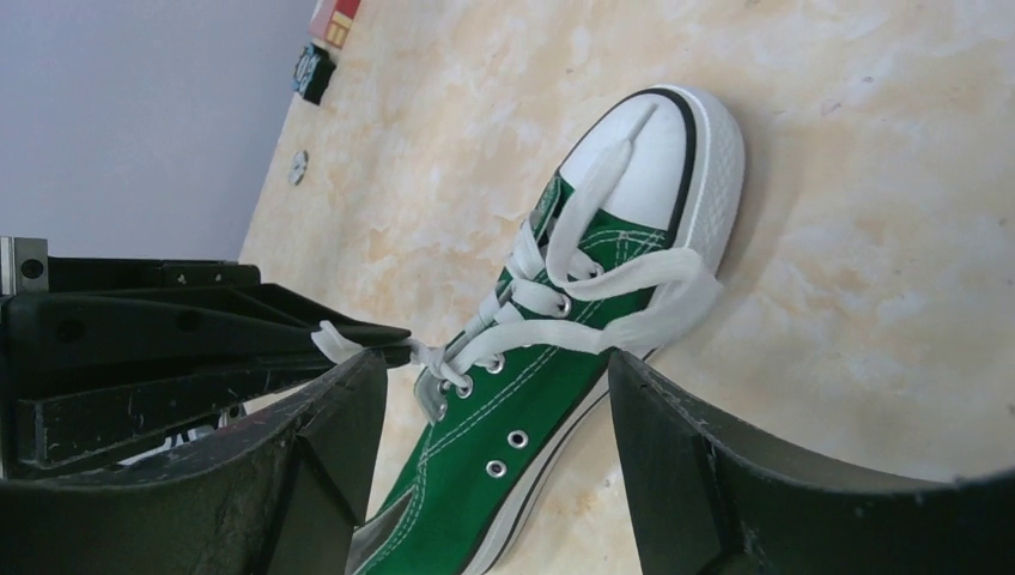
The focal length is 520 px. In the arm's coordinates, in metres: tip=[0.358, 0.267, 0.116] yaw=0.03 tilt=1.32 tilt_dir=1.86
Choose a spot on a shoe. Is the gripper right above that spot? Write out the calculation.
Shoe: at (607, 284)
Spot straight below the gripper: (665, 397)
Offset right in the picture ≈ 0.005 m (as if seen from straight overhead; perspective puts the point's pixel left of the landing spot)
Offset up in the picture ≈ 0.037 m
Picture right, in the arm's axes = (cos(yaw), sin(yaw)) = (cos(0.03), sin(0.03)) = (1.000, 0.030)
Picture up, in the arm's axes = (-sin(yaw), cos(yaw)) = (-0.030, 1.000)
Move = offset right × picture right + offset up × picture up = 0.005 × (1.000, 0.030) + 0.037 × (-0.030, 1.000) = (0.004, 0.037) m
Target = tip + move = (0.358, 0.267) + (0.004, 0.037) = (0.362, 0.304) m
Length of the move = √(0.004² + 0.037²) = 0.037 m
Lined up (within 0.02 m)? 0.037 ≥ 0.02, so no
